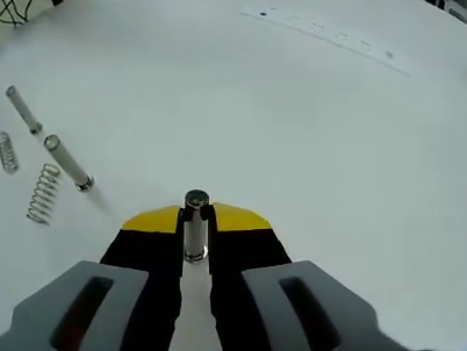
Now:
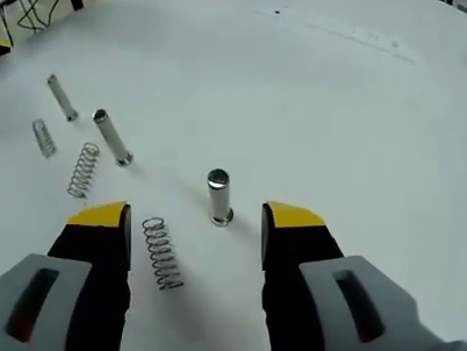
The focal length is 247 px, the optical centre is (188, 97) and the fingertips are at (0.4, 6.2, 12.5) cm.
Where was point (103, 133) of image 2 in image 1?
[57, 159]
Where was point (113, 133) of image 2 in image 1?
[68, 158]
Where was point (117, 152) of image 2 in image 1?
[76, 177]
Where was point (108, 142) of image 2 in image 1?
[64, 167]
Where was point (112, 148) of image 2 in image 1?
[69, 173]
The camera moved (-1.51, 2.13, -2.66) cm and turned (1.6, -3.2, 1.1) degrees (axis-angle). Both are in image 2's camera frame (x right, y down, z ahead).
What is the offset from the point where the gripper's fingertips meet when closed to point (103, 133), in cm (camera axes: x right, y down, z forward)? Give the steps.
Match in image 1: (57, 159)
Lens distortion: too large to triangulate
Depth by eye ≈ 18.2 cm
Right of the camera ≈ -6.5 cm
Down from the camera ≈ 2.7 cm
Offset = (right, down, depth) - fingertips = (-6.5, 2.7, 18.2) - (0.4, 6.2, 12.5) = (-6.9, -3.5, 5.7) cm
Is that point where the fingertips would close? no
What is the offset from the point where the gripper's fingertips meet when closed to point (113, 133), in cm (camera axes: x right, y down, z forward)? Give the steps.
Match in image 1: (68, 158)
Lens distortion: too large to triangulate
Depth by eye ≈ 18.5 cm
Right of the camera ≈ -5.9 cm
Down from the camera ≈ 2.8 cm
Offset = (right, down, depth) - fingertips = (-5.9, 2.8, 18.5) - (0.4, 6.2, 12.5) = (-6.3, -3.4, 6.0) cm
Is that point where the fingertips would close? no
